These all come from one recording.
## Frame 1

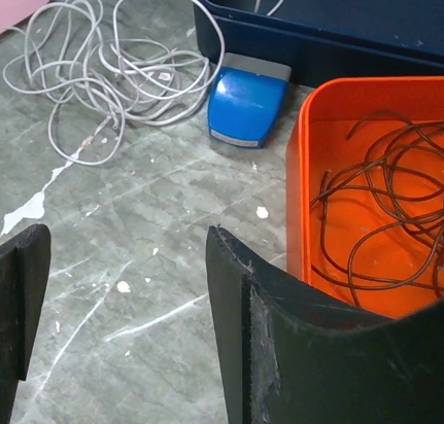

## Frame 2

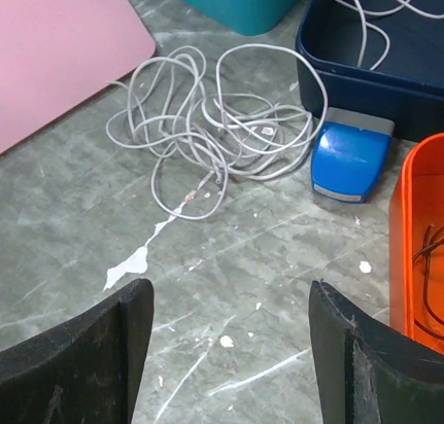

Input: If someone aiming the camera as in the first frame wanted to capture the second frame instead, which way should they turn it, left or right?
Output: Left.
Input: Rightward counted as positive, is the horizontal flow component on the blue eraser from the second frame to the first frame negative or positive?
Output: Negative.
